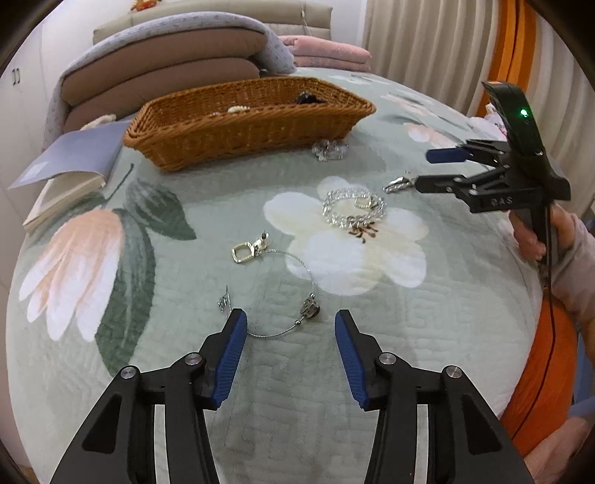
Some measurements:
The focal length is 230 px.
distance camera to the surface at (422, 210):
207 millimeters
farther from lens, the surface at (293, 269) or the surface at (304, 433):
the surface at (293, 269)
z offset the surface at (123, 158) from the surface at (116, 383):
200 millimeters
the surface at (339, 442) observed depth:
88 millimeters
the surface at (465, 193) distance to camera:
149 millimeters
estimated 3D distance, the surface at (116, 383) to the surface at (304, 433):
91 millimeters
